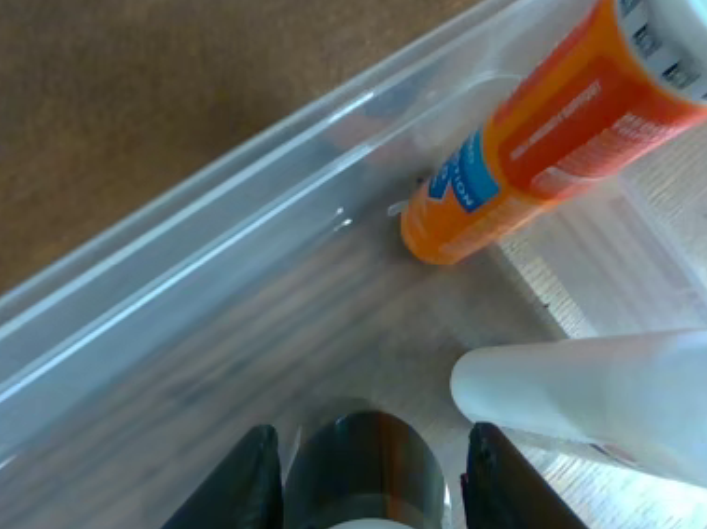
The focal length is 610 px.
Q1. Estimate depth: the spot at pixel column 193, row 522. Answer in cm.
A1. 6.7

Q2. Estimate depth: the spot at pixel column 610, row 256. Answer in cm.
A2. 22.7

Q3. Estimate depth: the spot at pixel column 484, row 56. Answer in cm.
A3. 23.4

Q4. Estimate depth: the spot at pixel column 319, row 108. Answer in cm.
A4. 21.8

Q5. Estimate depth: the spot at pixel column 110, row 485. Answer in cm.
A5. 18.4

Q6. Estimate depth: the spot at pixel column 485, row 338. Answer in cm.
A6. 21.3

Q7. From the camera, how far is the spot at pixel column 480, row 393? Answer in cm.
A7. 18.5

